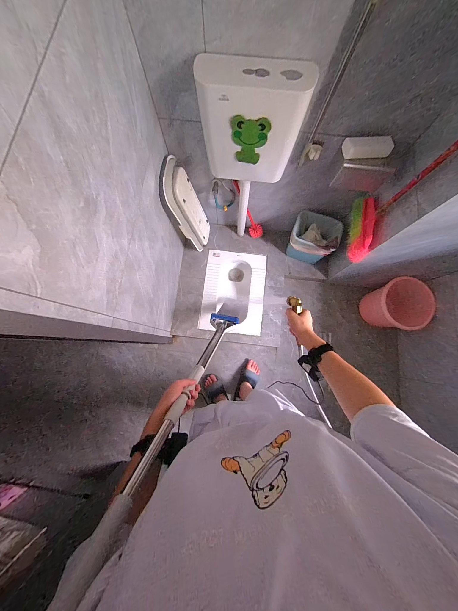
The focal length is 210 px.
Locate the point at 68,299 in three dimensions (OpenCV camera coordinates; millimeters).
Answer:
(-369, -13, 487)

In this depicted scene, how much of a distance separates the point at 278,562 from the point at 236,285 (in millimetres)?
1471

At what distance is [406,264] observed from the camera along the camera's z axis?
1103 millimetres

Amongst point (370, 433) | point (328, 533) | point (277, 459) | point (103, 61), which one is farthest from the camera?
point (103, 61)

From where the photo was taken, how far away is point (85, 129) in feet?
1.566

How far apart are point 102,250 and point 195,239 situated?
749mm

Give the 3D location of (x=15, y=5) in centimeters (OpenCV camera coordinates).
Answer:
(-32.0, -44.9, 31.6)

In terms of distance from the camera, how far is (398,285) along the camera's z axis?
47.84 inches

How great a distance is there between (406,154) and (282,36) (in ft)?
1.958

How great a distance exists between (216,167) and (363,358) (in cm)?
153.0

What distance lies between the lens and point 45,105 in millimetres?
379

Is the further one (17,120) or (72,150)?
(72,150)

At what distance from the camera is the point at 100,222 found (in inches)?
22.13

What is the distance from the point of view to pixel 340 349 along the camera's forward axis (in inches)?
59.48

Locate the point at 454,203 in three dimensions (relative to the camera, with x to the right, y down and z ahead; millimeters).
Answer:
(735, -334, 689)

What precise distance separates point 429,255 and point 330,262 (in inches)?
18.61

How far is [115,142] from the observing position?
59.0cm

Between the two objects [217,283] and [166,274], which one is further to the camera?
[217,283]

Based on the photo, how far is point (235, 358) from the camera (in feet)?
4.633

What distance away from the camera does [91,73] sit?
1.557 feet

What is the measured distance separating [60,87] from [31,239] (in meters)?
0.300

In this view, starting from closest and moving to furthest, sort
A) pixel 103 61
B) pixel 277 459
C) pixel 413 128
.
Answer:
1. pixel 277 459
2. pixel 103 61
3. pixel 413 128

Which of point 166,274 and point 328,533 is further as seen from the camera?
point 166,274
